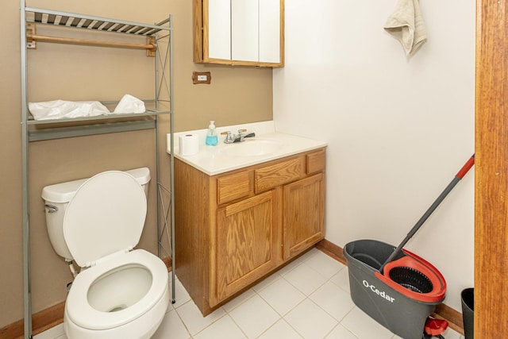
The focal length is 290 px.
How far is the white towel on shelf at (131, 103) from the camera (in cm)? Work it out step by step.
Edges: (113, 110), (145, 109)
Real span ≈ 16.2 cm
Span in the image = √((145 - 113)² + (110 - 109)²) = 32 px
Depth = focal length × real span / span in the image = 290 × 16.2 / 32 = 146.8 cm
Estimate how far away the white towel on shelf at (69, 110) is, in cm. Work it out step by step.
Edges: (29, 111), (105, 106)
Real span ≈ 34.6 cm
Span in the image = √((105 - 29)² + (111 - 106)²) = 76 px
Depth = focal length × real span / span in the image = 290 × 34.6 / 76 = 132.0 cm
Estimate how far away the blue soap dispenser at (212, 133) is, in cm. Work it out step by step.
Edges: (211, 120), (211, 146)
Real span ≈ 18.0 cm
Span in the image = 146 - 120 = 26 px
Depth = focal length × real span / span in the image = 290 × 18.0 / 26 = 200.8 cm
